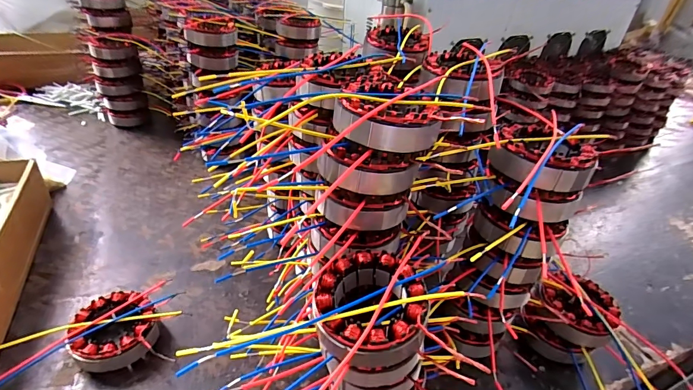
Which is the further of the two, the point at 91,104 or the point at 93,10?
the point at 91,104

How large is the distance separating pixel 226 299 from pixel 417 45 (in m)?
0.41

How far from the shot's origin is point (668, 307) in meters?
0.54

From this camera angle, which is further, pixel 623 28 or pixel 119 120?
pixel 623 28

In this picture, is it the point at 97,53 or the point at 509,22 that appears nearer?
the point at 97,53

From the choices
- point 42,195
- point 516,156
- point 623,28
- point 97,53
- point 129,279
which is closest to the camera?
point 516,156

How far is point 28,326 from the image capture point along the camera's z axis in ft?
1.43

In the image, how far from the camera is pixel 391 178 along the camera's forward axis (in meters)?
0.31

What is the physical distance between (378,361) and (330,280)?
6.8cm

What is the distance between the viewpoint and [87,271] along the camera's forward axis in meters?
0.51

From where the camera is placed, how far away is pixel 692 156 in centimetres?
102.1

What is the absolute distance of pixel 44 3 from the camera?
3.943ft

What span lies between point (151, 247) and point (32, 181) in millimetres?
187

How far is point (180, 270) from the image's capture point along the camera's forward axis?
1.740ft

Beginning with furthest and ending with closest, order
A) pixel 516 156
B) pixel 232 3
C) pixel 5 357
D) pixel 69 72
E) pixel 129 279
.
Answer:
pixel 69 72, pixel 232 3, pixel 129 279, pixel 5 357, pixel 516 156

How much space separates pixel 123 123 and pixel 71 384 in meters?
0.61

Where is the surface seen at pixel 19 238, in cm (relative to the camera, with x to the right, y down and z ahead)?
(-41.6, 5.6, 47.6)

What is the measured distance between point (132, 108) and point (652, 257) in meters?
1.06

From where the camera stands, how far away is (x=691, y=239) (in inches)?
27.12

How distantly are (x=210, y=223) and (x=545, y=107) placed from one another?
720 millimetres

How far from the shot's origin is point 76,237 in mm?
559

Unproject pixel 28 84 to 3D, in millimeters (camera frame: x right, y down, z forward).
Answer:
(-817, -283, 958)

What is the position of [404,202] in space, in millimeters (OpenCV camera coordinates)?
(51, 7, 331)
